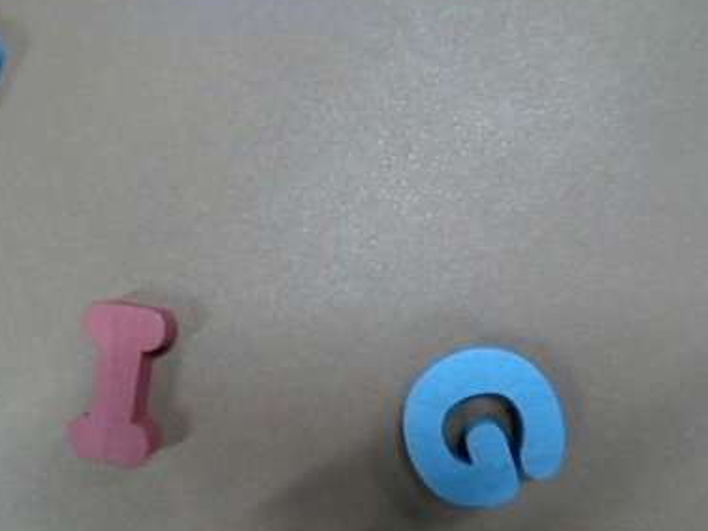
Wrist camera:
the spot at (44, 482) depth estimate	0.152 m
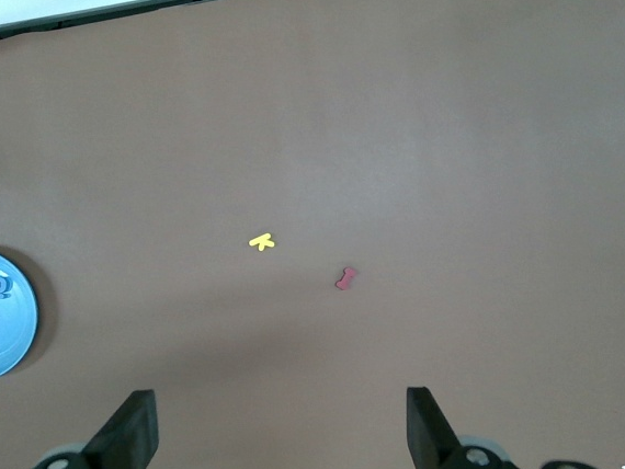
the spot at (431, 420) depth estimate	0.123 m
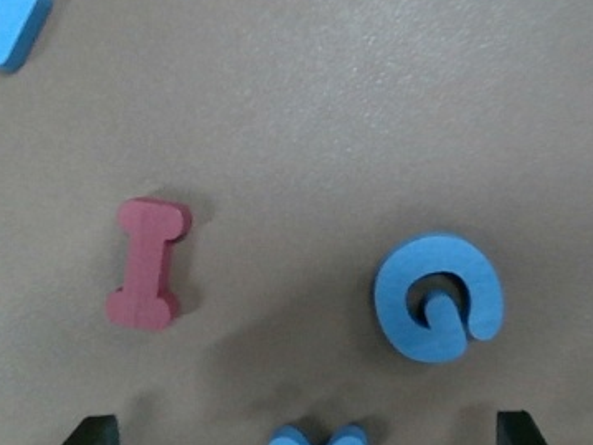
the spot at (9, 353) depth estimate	0.177 m
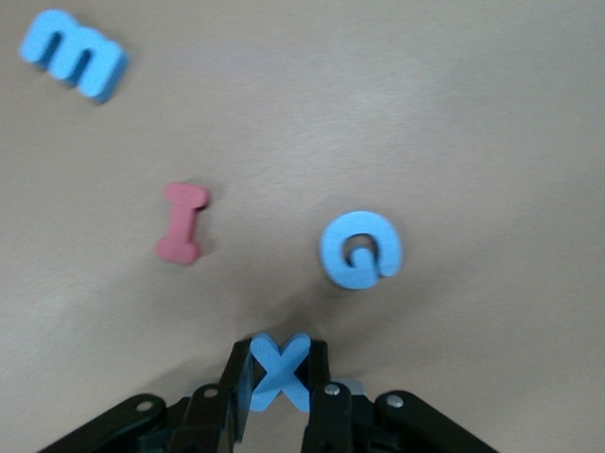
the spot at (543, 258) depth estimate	0.153 m
